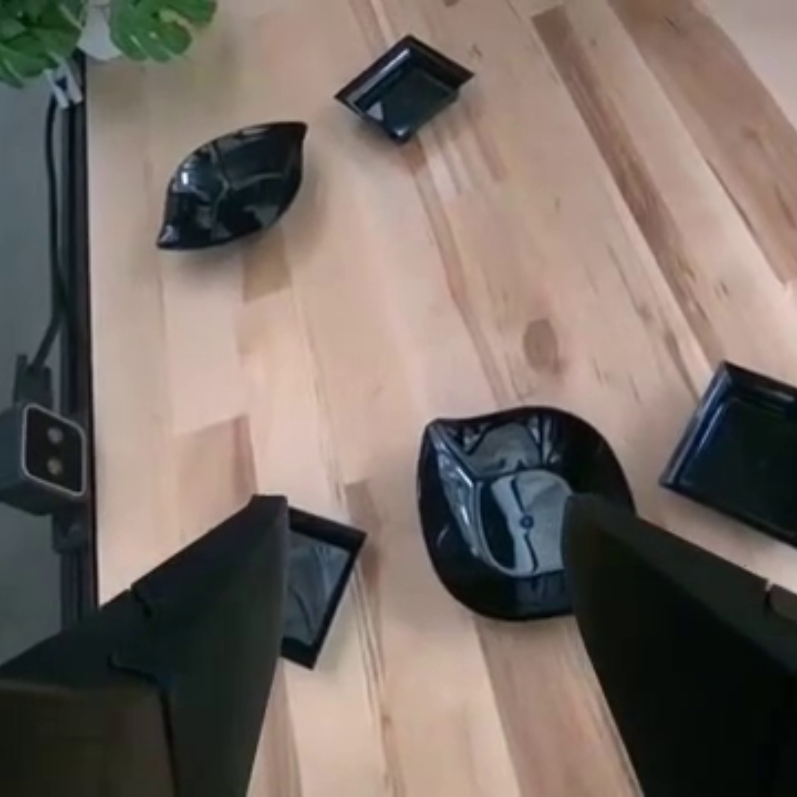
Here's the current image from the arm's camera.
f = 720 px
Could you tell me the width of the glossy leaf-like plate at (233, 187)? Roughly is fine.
88 mm
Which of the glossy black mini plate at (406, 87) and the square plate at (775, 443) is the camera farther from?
The glossy black mini plate
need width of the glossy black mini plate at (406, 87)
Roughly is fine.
58 mm
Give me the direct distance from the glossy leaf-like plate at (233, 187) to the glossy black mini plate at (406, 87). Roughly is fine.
121 mm
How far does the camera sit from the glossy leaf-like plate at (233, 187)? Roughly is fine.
426 mm
